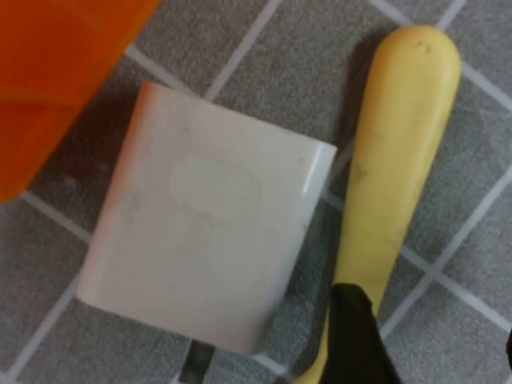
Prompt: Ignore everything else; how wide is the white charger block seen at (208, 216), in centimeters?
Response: 4.3 centimeters

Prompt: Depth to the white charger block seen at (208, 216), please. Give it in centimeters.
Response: 10.4 centimeters

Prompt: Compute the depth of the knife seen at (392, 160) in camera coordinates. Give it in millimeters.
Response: 121 millimeters

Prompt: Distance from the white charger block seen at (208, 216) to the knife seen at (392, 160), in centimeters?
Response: 4.9 centimeters

